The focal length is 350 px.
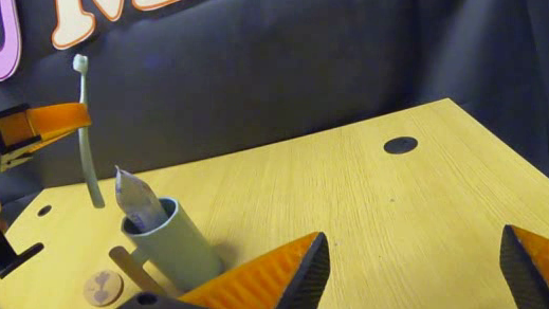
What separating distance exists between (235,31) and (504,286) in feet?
2.013

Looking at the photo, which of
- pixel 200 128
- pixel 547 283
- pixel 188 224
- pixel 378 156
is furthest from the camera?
pixel 200 128

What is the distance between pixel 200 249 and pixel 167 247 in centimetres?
5.1

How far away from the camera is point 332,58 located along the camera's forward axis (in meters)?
0.631

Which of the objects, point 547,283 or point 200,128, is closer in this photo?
point 547,283

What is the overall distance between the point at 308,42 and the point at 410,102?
267 millimetres

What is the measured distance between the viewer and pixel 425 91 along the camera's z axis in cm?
67.6

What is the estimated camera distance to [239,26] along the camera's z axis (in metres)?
0.607

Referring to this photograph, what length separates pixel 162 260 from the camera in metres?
0.334

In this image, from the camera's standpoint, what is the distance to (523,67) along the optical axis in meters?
0.590

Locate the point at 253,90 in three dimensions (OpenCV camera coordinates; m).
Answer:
(-0.045, -0.138, 0.665)

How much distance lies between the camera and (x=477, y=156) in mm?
414

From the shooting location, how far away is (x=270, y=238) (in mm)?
422

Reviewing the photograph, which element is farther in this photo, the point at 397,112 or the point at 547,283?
the point at 397,112

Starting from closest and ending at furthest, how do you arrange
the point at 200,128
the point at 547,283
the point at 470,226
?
1. the point at 547,283
2. the point at 470,226
3. the point at 200,128

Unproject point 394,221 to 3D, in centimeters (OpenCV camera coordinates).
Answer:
(13.0, 9.0, 36.7)

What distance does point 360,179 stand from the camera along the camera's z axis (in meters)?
0.473

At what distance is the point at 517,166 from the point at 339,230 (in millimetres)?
248

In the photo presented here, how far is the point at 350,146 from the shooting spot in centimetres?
57.7

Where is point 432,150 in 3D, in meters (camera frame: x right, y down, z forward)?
(0.235, -0.002, 0.473)

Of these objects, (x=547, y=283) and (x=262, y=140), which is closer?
(x=547, y=283)

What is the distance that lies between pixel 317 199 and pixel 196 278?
21.0 cm

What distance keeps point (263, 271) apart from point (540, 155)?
0.867 metres
